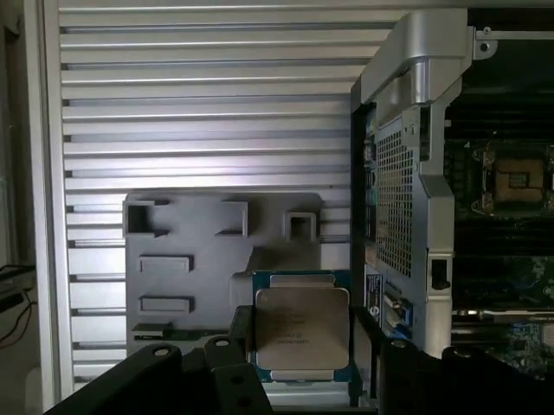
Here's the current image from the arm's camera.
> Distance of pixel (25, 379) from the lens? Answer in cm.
Approx. 121.8 centimeters
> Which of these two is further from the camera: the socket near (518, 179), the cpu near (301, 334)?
The socket
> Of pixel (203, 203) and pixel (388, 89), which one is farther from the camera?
Pixel (203, 203)
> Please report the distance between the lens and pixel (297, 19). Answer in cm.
Approx. 37.4 centimeters
